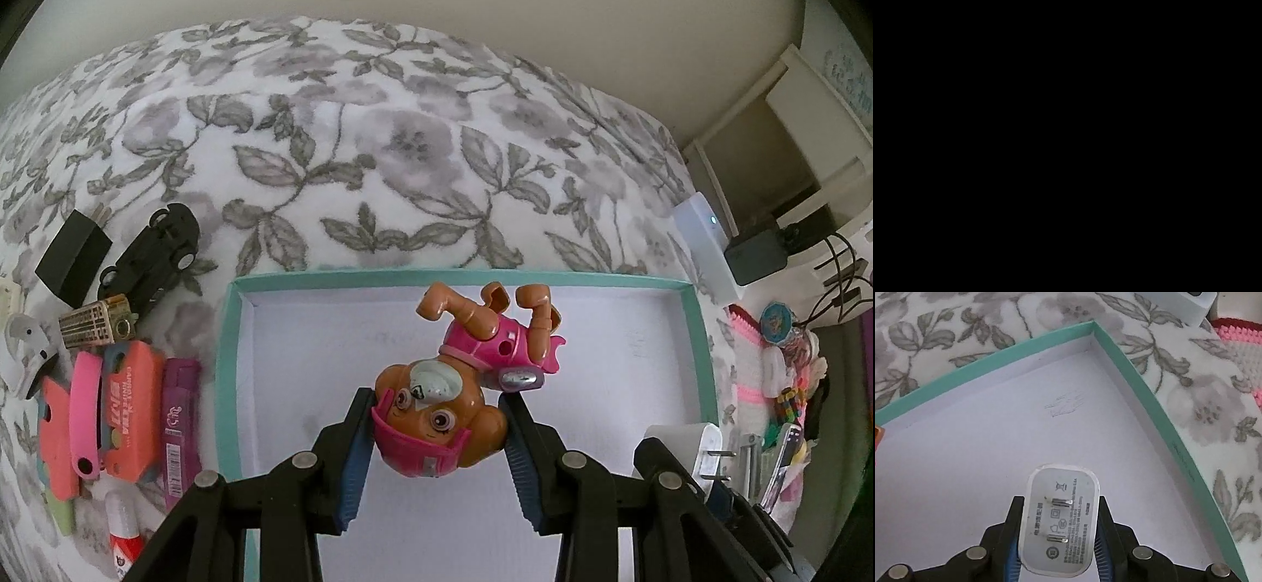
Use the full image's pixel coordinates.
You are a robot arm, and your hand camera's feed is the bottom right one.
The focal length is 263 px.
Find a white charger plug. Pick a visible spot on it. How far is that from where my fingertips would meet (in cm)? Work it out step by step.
Where the fingertips would meet: at (1058, 506), depth ≈ 12.9 cm
White charger plug: at (1060, 525), depth ≈ 9.0 cm
Forward = object depth - fingertip depth = 9.0 - 12.9 = -3.9 cm
Right of the fingertips ≈ 0.0 cm
Down from the fingertips ≈ -0.4 cm
Straight-line distance = √(forward² + right² + down²) = √((-3.9)² + 0.0² + (-0.4)²) = 3.9 cm
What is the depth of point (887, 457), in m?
0.17
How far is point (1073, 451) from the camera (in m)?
0.17
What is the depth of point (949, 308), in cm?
21.7
